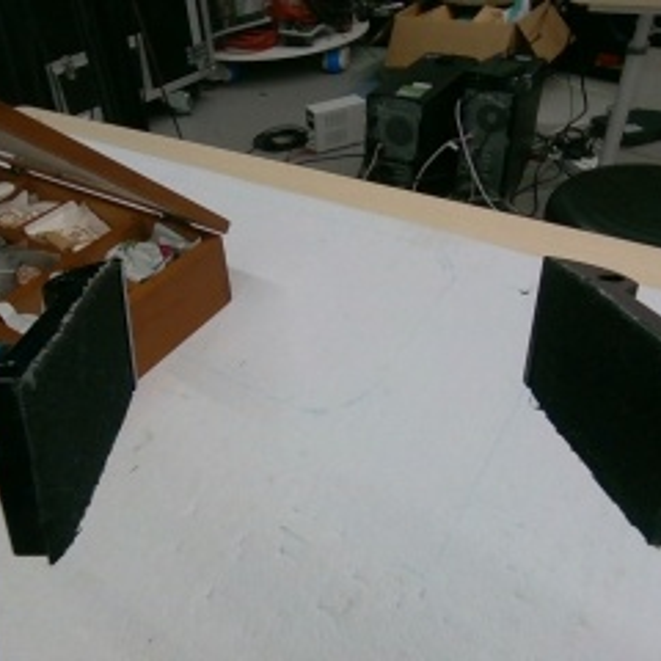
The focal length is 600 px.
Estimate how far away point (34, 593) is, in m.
0.257
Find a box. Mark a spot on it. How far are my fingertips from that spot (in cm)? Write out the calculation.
Where the fingertips would meet: pixel (330, 364), depth ~ 11.2 cm
Box: pixel (431, 31), depth ~ 240.8 cm
Forward = object depth - fingertip depth = 240.8 - 11.2 = 229.6 cm
Right of the fingertips ~ 58.9 cm
Down from the fingertips ~ -121.1 cm
Distance = sqrt(forward**2 + right**2 + down**2) = sqrt(229.6**2 + 58.9**2 + (-121.1)**2) = 266.2 cm
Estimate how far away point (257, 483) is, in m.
0.290
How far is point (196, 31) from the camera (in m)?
2.559
